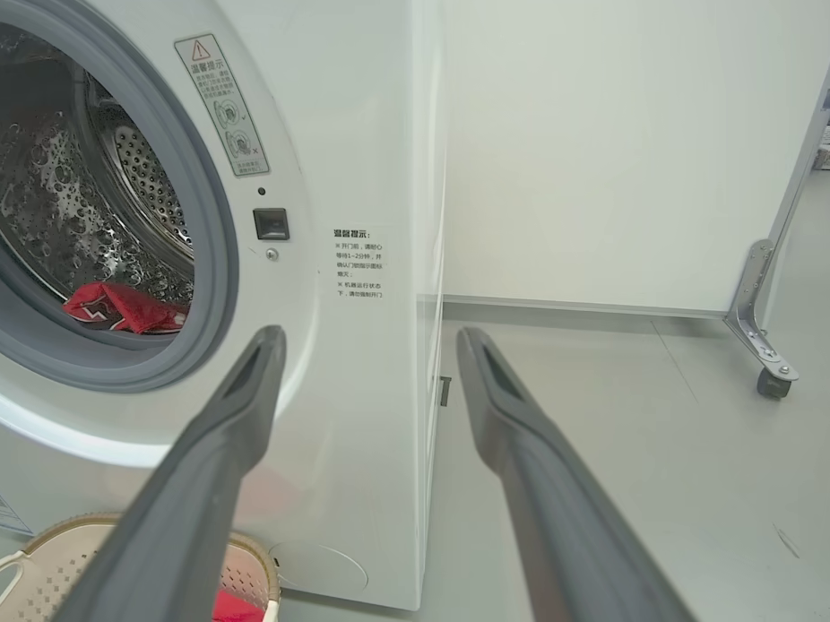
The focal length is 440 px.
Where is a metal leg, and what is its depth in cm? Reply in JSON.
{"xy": [779, 374], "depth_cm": 68.5}
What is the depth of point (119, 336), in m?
0.423
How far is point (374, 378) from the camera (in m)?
0.293
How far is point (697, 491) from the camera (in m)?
0.565
